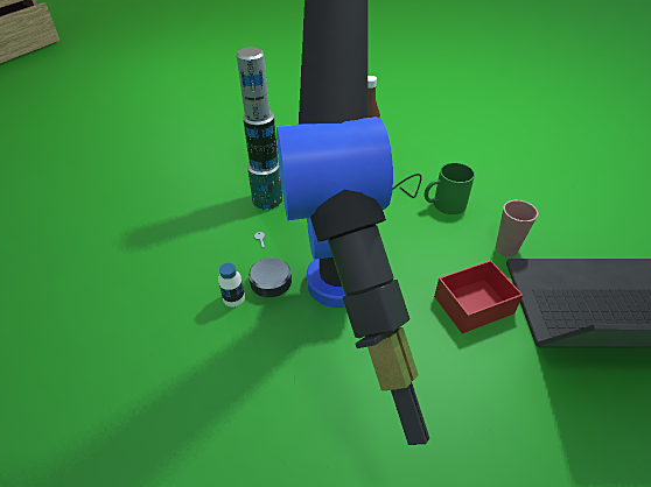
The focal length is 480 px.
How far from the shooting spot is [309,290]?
951 millimetres

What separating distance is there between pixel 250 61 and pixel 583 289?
790 mm

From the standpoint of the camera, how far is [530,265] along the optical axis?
100.0 cm

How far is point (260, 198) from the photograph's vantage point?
3.692 ft

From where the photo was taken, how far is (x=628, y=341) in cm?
79.7

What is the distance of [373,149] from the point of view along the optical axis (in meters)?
0.47

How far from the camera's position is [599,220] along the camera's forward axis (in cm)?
111.7

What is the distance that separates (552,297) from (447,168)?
0.38m

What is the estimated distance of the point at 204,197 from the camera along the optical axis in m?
1.19

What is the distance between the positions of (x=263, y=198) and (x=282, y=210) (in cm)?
5.8

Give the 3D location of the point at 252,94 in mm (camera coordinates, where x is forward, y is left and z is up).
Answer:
(955, 145, 296)

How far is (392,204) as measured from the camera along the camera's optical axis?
1164 millimetres

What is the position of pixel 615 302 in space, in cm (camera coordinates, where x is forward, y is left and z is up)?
(92.8, -56.3, -11.4)

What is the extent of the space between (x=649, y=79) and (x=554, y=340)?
4.322 feet

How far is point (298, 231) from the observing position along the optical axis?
1.10 metres

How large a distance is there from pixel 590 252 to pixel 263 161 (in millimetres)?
745

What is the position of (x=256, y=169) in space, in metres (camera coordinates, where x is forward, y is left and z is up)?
(1.083, 0.157, 0.168)
